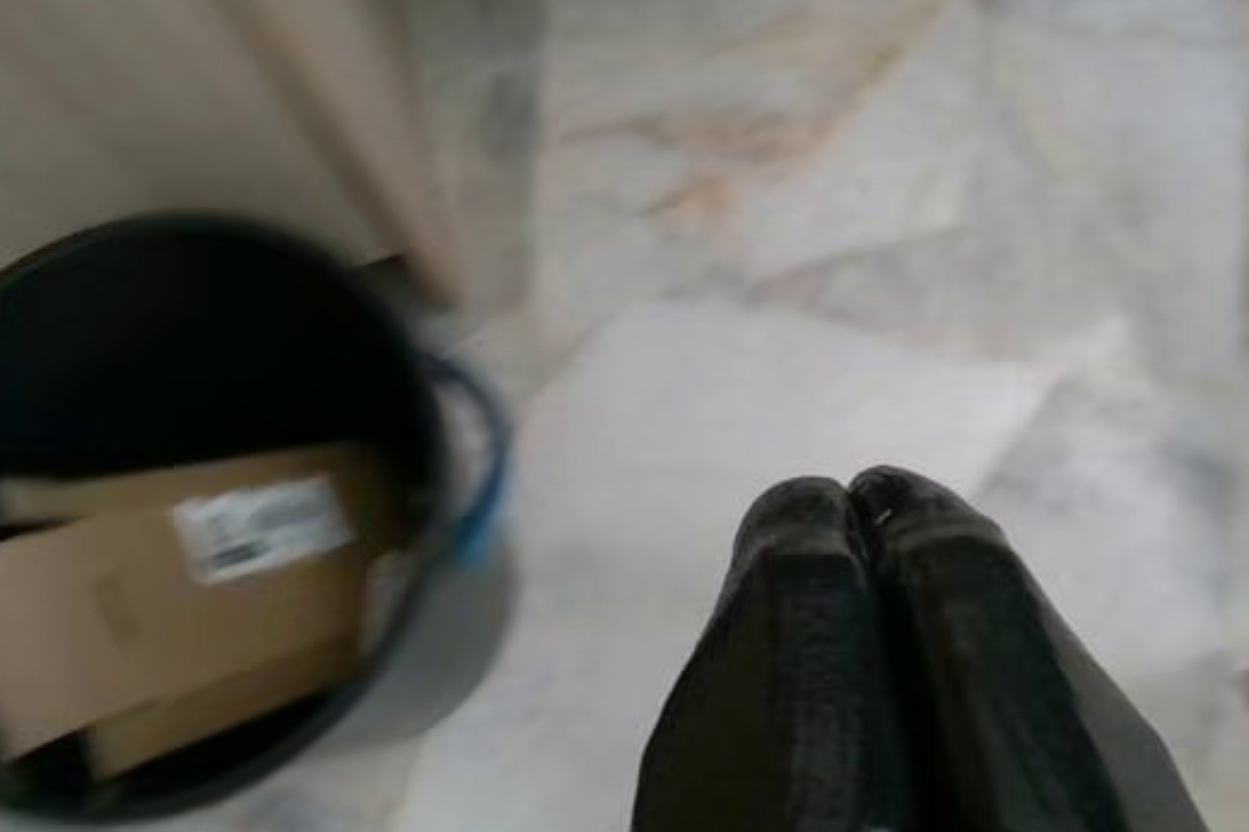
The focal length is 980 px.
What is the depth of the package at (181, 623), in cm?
55.9
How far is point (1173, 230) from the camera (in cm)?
80.6
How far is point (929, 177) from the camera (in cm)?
81.1
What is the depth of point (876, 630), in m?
0.068
